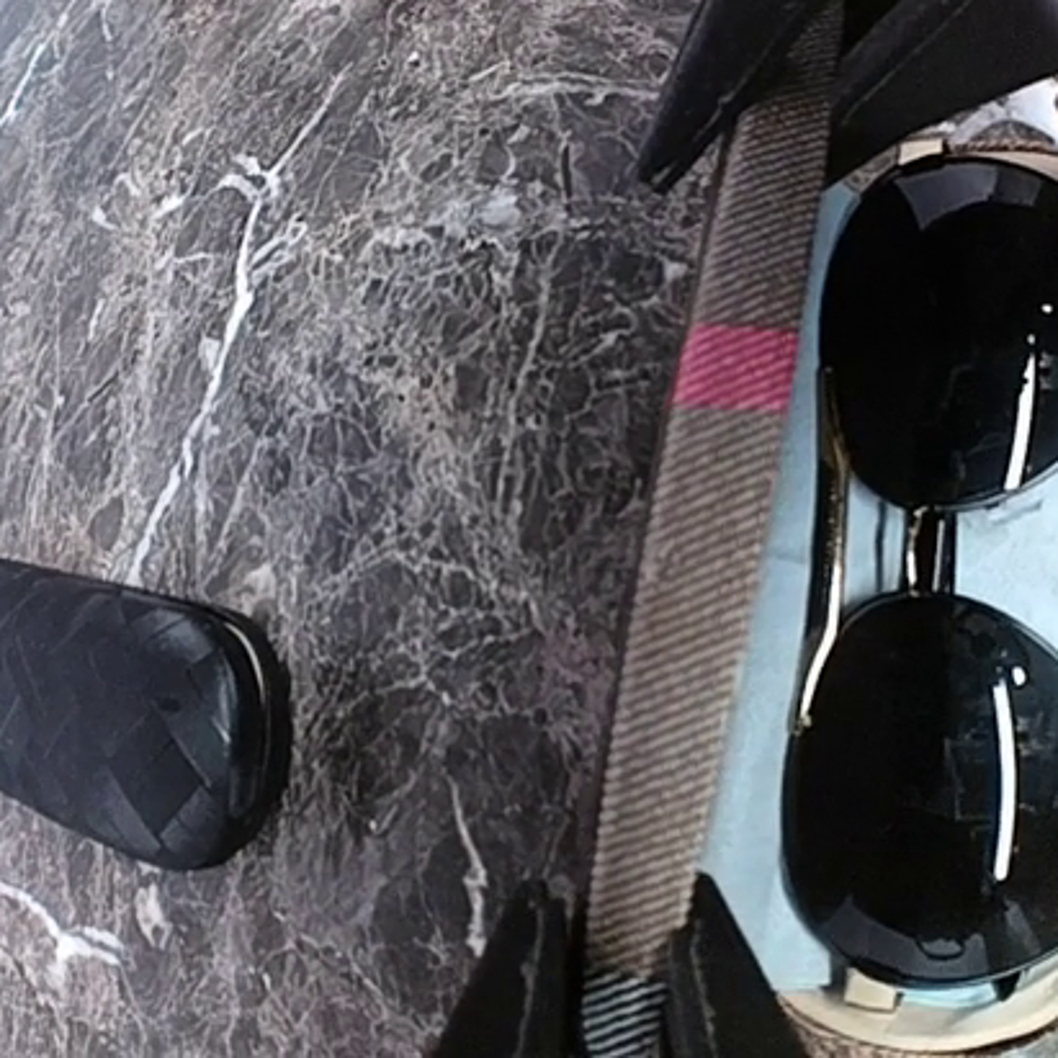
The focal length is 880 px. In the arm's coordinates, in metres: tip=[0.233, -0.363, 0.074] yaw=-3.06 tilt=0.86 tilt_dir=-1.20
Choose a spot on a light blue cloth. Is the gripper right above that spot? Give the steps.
Light blue cloth: pixel (1033, 554)
Going straight down, the gripper lands at: (726, 866)
Offset right in the picture: about 0.057 m
Offset up in the picture: about 0.046 m
Picture right, in the arm's axes = (cos(yaw), sin(yaw)) = (cos(-3.06), sin(-3.06)) = (-0.997, -0.082)
Picture up, in the arm's axes = (-sin(yaw), cos(yaw)) = (0.082, -0.997)
Move = offset right * picture right + offset up * picture up = 0.057 * (-0.997, -0.082) + 0.046 * (0.082, -0.997) = (-0.053, -0.051) m
Target = tip + move = (0.233, -0.363) + (-0.053, -0.051) = (0.180, -0.414) m
Length of the move = sqrt((-0.053)^2 + (-0.051)^2) = 0.074 m
Lined up (within 0.02 m)? 0.074 >= 0.02, so no
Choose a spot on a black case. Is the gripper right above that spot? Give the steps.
Black case: pixel (122, 709)
Going straight down, the gripper lands at: (726, 866)
Offset right in the picture: about -0.117 m
Offset up in the picture: about 0.027 m
Picture right, in the arm's axes = (cos(yaw), sin(yaw)) = (cos(-3.06), sin(-3.06)) = (-0.997, -0.082)
Picture up, in the arm's axes = (-sin(yaw), cos(yaw)) = (0.082, -0.997)
Move = offset right * picture right + offset up * picture up = -0.117 * (-0.997, -0.082) + 0.027 * (0.082, -0.997) = (0.119, -0.017) m
Target = tip + move = (0.233, -0.363) + (0.119, -0.017) = (0.352, -0.380) m
Length of the move = sqrt(0.119^2 + (-0.017)^2) = 0.120 m
Lined up (within 0.02 m)? 0.120 >= 0.02, so no
